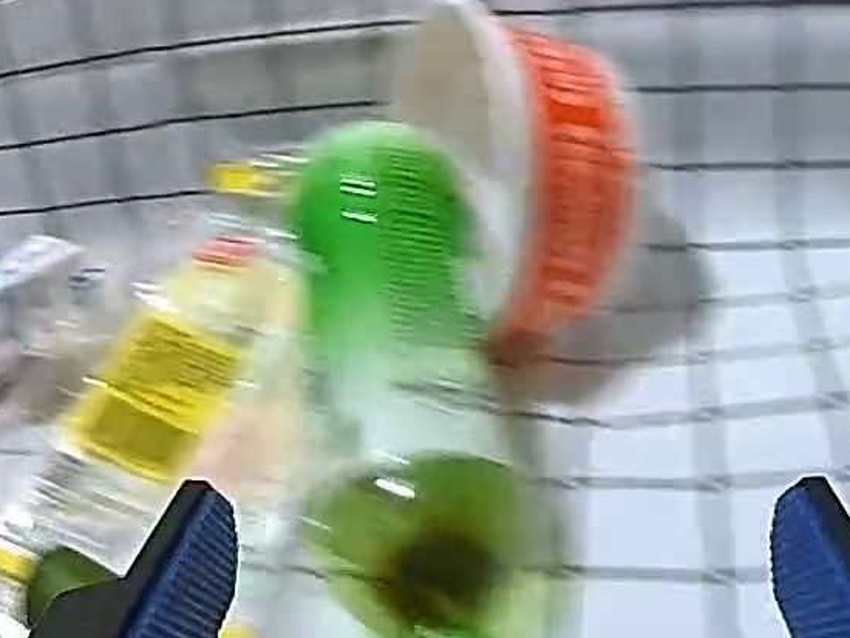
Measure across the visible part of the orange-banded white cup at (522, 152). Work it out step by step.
Physical size ≈ 6.8 cm
Edges: (464, 179), (632, 104)
Apparent size = √((632 − 464)² + (179 − 104)²) = 184 px
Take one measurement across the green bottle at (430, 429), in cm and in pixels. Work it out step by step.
Physical size ≈ 5.1 cm
Edges: (325, 453), (502, 413)
Apparent size = √((502 − 325)² + (453 − 413)²) = 181 px
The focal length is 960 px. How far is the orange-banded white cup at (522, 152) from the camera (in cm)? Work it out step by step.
Depth = focal length × physical size / apparent size = 960 × 6.8 / 184 = 35.5 cm
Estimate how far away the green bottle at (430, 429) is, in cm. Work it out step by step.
Depth = focal length × physical size / apparent size = 960 × 5.1 / 181 = 27.0 cm
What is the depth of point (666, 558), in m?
0.284
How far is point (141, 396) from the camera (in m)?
0.335
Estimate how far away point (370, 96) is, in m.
0.441
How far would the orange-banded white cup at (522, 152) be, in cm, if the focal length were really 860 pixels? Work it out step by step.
Depth = focal length × physical size / apparent size = 860 × 6.8 / 184 = 31.8 cm
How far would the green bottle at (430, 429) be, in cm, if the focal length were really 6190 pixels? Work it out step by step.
Depth = focal length × physical size / apparent size = 6190 × 5.1 / 181 = 174.4 cm
